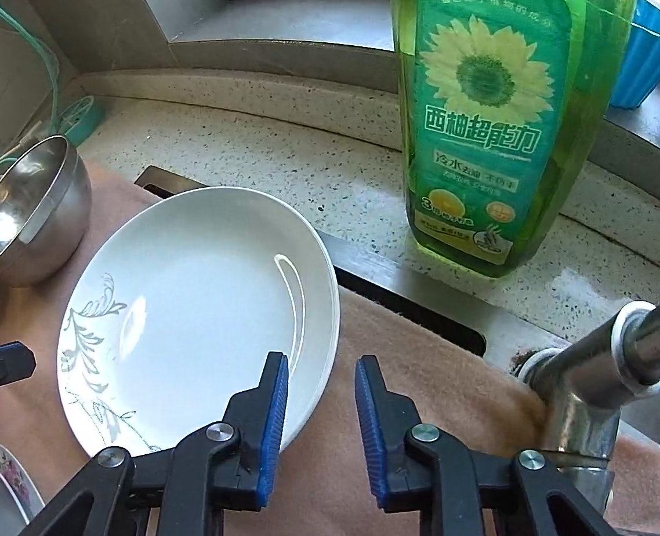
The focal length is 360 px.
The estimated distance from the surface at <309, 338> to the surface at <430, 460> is 101 millimeters.
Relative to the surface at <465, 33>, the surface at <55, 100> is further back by 250 millimeters.
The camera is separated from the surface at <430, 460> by 68 millimeters.
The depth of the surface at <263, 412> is 86 millimeters.
